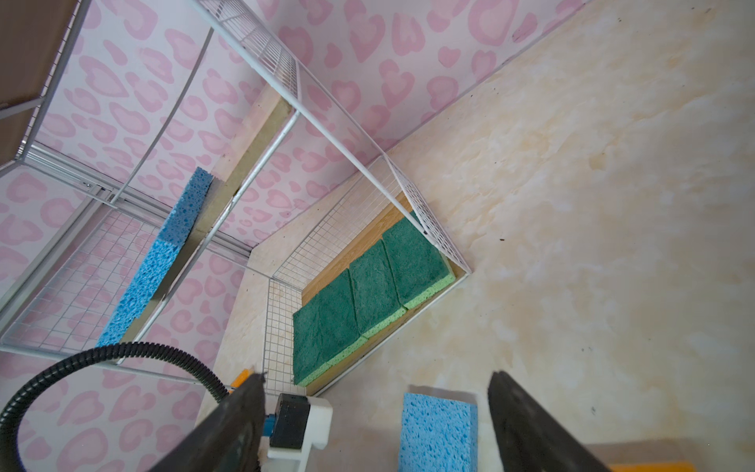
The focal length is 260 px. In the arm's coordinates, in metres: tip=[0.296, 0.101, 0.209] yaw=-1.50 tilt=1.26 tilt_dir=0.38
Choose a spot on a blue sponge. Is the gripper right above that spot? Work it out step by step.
Blue sponge: pixel (439, 421)
Going straight down, the gripper lands at: (543, 426)
Error right in the picture ≈ -0.086 m
Error up in the picture ≈ 0.008 m
Picture right, in the arm's axes = (cos(yaw), sin(yaw)) = (cos(-1.50), sin(-1.50)) = (0.071, -0.997)
Picture up, in the arm's axes = (-sin(yaw), cos(yaw)) = (0.997, 0.071)
Move = error right * picture right + error up * picture up = -0.086 * (0.071, -0.997) + 0.008 * (0.997, 0.071) = (0.002, 0.086) m
New position = tip + move = (0.296, 0.101) + (0.002, 0.086) = (0.298, 0.187) m
Distance to move = sqrt(0.002^2 + 0.086^2) = 0.086 m
Lined up (within 0.02 m)? 0.086 >= 0.02, so no
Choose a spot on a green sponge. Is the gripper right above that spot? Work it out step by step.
Green sponge: pixel (378, 308)
Going straight down, the gripper lands at: (543, 426)
Error right in the picture ≈ -0.141 m
Error up in the picture ≈ 0.124 m
Picture right, in the arm's axes = (cos(yaw), sin(yaw)) = (cos(-1.50), sin(-1.50)) = (0.071, -0.997)
Picture up, in the arm's axes = (-sin(yaw), cos(yaw)) = (0.997, 0.071)
Move = error right * picture right + error up * picture up = -0.141 * (0.071, -0.997) + 0.124 * (0.997, 0.071) = (0.114, 0.149) m
New position = tip + move = (0.296, 0.101) + (0.114, 0.149) = (0.410, 0.250) m
Distance to move = sqrt(0.114^2 + 0.149^2) = 0.188 m
Lined up (within 0.02 m)? 0.188 >= 0.02, so no
